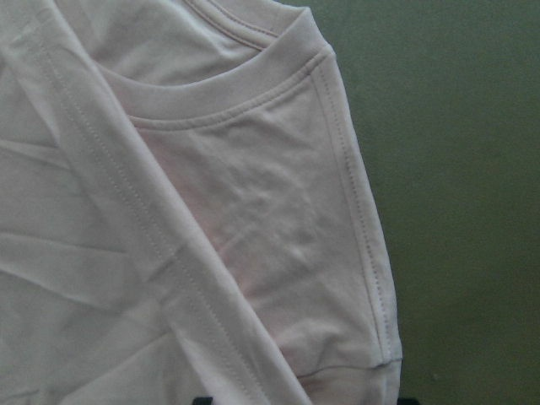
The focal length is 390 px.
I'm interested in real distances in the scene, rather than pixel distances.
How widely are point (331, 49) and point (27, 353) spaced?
0.639 feet

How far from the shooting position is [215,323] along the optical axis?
16.4 cm

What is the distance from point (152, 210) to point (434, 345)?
13.3cm

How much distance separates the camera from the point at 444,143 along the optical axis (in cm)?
16.6

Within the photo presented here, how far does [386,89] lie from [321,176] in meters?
0.047

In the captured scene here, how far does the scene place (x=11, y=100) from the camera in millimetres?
187

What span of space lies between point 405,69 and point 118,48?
0.432 feet

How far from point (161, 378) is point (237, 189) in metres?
0.089

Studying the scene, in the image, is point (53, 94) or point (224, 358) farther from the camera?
point (53, 94)

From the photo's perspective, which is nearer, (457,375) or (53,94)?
(457,375)

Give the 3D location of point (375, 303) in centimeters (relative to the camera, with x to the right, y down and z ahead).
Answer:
(4.4, 4.3, 16.4)

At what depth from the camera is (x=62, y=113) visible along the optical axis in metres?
0.180

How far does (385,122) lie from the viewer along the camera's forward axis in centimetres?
16.9

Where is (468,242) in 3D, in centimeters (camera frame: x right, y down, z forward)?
(8.2, 1.7, 16.2)

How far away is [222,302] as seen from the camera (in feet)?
0.540

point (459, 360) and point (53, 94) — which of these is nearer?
point (459, 360)

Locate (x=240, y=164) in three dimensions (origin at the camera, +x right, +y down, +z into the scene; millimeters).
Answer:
(-14, -16, 174)

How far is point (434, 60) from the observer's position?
0.168m

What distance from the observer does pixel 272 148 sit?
17.3cm

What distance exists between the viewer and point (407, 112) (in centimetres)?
16.8
